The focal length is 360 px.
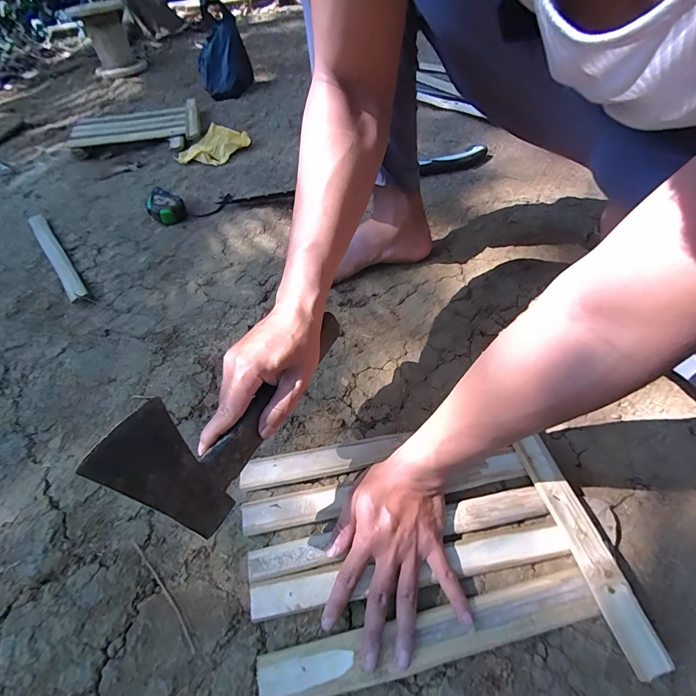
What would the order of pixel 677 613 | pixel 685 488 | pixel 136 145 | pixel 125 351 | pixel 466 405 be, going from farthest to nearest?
pixel 136 145 → pixel 125 351 → pixel 685 488 → pixel 677 613 → pixel 466 405

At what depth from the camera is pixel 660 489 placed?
406mm

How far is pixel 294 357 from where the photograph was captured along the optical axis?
1.093 feet

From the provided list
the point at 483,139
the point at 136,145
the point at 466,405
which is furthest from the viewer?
the point at 136,145

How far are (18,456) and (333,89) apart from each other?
1.985ft

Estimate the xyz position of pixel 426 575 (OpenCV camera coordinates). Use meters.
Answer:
(0.080, 0.230, 0.367)

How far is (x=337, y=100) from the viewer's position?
0.339 metres

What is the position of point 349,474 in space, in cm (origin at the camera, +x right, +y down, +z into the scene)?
(0.2, 15.4, 44.4)

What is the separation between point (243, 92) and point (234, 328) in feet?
3.561

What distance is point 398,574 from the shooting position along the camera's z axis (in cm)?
35.5

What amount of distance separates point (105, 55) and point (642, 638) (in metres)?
2.140

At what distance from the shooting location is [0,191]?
935 millimetres

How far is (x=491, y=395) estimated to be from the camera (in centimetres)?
27.9

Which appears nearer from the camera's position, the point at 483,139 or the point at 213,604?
the point at 213,604

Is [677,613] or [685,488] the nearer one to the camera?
[677,613]

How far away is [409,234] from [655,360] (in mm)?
438

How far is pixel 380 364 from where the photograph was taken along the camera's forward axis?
1.725 feet

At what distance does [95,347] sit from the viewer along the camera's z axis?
589mm

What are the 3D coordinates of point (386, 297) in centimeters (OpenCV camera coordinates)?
(6.3, -8.2, 59.1)

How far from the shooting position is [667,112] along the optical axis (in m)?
0.239

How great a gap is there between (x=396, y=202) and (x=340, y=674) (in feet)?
1.874

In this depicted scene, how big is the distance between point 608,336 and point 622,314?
0.016 metres

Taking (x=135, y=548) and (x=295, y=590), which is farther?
(x=135, y=548)
